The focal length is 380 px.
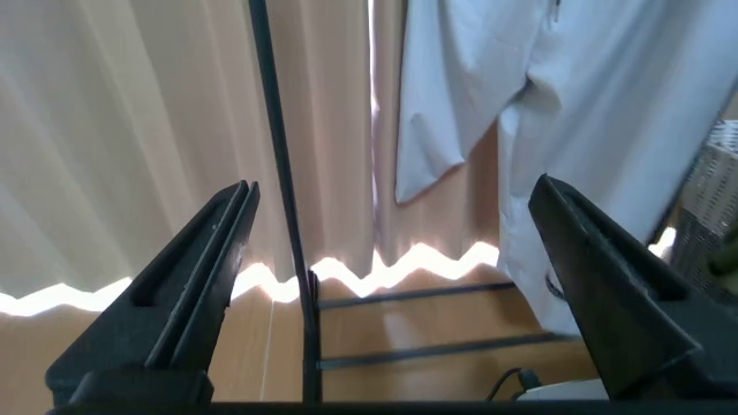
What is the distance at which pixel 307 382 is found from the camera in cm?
77.5

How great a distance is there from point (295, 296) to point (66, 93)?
0.641 metres

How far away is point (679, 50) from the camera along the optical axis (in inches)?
14.82

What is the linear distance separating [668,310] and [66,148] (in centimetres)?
94.6

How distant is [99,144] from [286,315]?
1.802ft

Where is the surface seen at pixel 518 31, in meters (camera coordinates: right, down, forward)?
(0.211, -0.246, 0.523)

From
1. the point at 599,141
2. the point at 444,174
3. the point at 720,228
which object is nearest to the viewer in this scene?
the point at 599,141

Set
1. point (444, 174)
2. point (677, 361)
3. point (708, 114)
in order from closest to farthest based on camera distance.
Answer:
point (677, 361), point (708, 114), point (444, 174)

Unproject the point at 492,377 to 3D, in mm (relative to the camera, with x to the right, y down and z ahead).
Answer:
(262, 351, 782)

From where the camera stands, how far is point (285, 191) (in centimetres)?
64.4

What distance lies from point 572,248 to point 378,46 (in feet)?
1.994

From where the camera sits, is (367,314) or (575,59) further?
(367,314)

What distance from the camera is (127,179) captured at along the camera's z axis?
81.1 centimetres

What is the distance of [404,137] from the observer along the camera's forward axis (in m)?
0.752

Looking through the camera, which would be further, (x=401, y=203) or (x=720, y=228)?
(x=401, y=203)

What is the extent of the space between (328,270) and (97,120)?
60.9cm

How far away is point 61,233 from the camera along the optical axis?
873 millimetres

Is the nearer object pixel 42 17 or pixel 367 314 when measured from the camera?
pixel 42 17

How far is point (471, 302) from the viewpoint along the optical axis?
36.52 inches

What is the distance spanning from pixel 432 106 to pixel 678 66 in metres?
0.378

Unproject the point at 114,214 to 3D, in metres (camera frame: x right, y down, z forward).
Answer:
(-0.573, 0.015, 0.855)

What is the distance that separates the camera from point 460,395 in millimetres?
761

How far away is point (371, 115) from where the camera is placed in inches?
29.39
